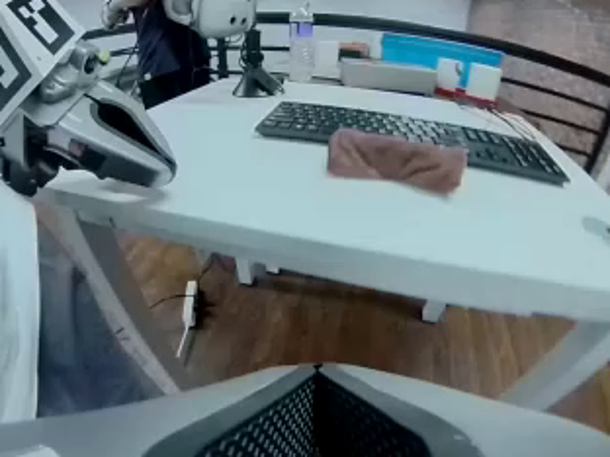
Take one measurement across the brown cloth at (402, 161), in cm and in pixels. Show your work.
Physical size ≈ 14.4 cm
Opposite edges: (328, 149), (461, 172)
Size in pixels = √((461 − 328)² + (172 − 149)²) = 135 px
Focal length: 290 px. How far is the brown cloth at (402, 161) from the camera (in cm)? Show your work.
Distance from the camera = focal length × physical size / size in pixels = 290 × 14.4 / 135 = 30.9 cm
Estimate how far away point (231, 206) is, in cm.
25.8
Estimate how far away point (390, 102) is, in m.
0.598
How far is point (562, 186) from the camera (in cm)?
33.9
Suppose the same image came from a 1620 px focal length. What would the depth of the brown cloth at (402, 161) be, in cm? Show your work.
Distance from the camera = focal length × physical size / size in pixels = 1620 × 14.4 / 135 = 172.8 cm
